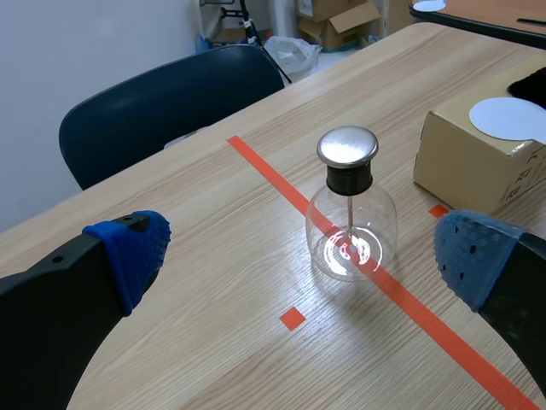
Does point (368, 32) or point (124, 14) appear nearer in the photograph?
point (124, 14)

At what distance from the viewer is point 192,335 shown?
1.141ft

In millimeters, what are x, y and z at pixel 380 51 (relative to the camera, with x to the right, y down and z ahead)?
(206, -318, 658)

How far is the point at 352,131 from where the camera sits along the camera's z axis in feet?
0.904

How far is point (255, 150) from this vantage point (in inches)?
20.56

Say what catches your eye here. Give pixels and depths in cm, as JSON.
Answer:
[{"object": "flask", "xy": [349, 231], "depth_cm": 30.9}]

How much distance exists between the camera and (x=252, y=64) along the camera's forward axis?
633mm

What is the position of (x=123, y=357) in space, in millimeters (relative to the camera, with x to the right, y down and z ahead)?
(-159, 151, 345)

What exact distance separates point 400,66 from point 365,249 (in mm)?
448

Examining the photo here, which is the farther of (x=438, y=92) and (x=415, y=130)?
(x=438, y=92)

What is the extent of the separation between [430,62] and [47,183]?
123.9 centimetres

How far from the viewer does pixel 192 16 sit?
1.733m

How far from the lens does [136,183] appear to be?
518 mm

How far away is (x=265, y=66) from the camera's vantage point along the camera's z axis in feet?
2.098

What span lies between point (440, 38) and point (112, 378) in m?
0.776

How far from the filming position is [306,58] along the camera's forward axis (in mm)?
1981

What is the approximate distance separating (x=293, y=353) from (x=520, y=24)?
0.737 metres

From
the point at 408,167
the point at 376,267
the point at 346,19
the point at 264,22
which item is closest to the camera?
the point at 376,267
